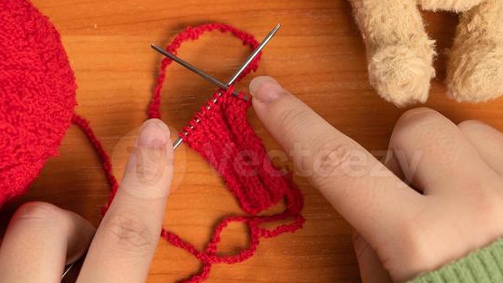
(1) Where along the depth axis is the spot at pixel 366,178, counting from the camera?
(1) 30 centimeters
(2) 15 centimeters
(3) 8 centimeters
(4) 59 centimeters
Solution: (4) 59 centimeters
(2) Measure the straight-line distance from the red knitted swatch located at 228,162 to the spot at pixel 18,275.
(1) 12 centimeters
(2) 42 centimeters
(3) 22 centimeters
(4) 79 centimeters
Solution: (1) 12 centimeters
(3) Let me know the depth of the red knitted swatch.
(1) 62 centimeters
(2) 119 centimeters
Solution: (1) 62 centimeters
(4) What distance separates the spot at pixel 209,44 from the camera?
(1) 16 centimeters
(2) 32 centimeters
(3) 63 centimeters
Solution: (3) 63 centimeters
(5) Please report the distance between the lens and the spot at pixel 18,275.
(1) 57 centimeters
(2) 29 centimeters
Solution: (1) 57 centimeters
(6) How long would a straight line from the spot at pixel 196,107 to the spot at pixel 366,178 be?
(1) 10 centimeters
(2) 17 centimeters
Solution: (1) 10 centimeters
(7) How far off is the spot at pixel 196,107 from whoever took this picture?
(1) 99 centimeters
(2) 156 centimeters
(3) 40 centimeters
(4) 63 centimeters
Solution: (4) 63 centimeters
